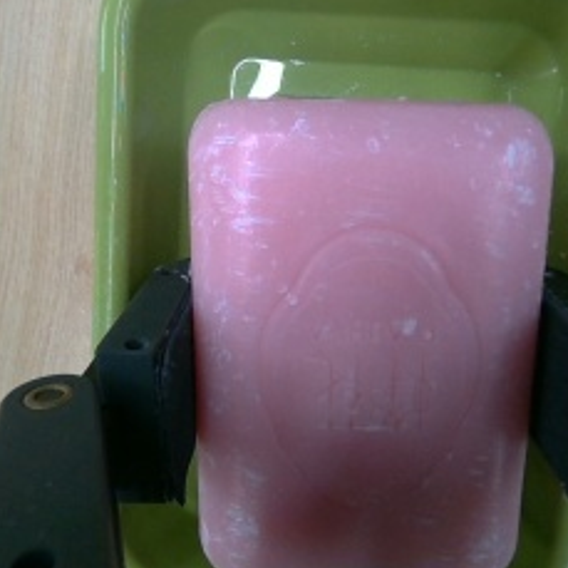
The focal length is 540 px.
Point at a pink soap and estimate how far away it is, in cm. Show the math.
Pixel: (370, 202)
Edge pixels: (196, 339), (533, 345)
Size in the image = sqrt((533 - 196)**2 + (345 - 339)**2) = 337 px
Real size ~ 4.5 cm
Depth = focal length * real size / size in the image = 540 * 4.5 / 337 = 7.2 cm
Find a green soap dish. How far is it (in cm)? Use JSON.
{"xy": [564, 55], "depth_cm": 9.5}
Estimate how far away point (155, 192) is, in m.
0.102
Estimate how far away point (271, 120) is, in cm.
6.7
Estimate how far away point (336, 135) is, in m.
0.066
